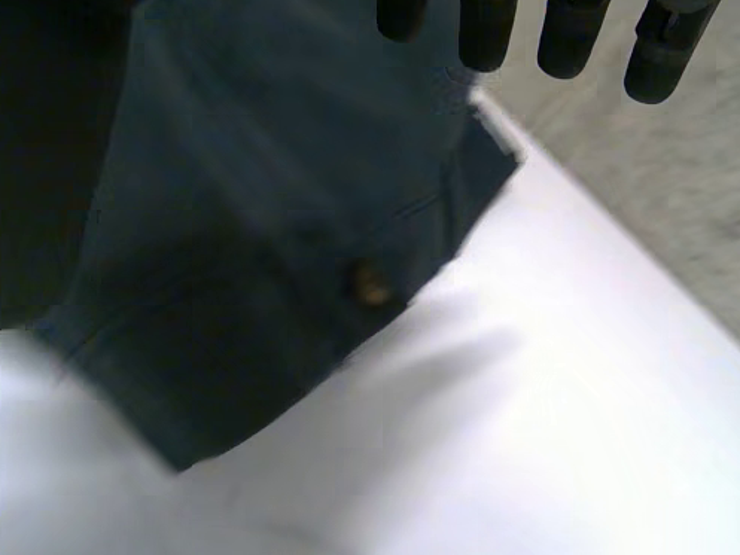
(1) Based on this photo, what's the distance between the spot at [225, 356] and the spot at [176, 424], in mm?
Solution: Just about 30 millimetres.
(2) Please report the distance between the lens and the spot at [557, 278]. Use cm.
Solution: 38.2 centimetres or so.
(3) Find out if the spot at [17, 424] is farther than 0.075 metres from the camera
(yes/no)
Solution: Yes.
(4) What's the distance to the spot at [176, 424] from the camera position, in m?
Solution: The depth is 0.163 metres.
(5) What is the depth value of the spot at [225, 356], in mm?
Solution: Maybe 186 millimetres.
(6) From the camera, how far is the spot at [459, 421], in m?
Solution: Close to 0.228 metres.
